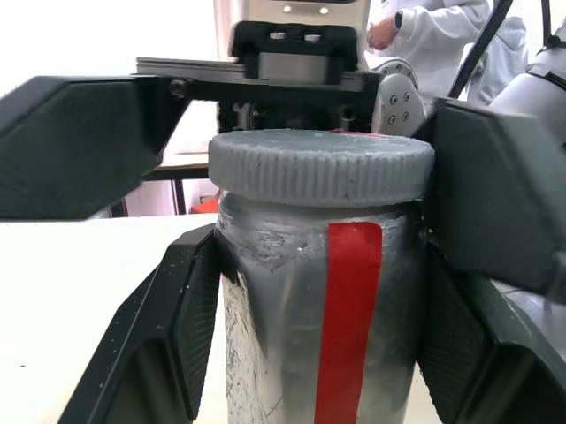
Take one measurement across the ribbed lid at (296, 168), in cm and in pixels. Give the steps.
Real size ~ 4.6 cm
Endpoints: (208, 166), (429, 172)
Size in the image = sqrt((429 - 208)**2 + (172 - 166)**2) = 221 px
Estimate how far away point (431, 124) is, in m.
0.076
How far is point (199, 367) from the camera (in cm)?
7.6
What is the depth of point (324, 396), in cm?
7.5
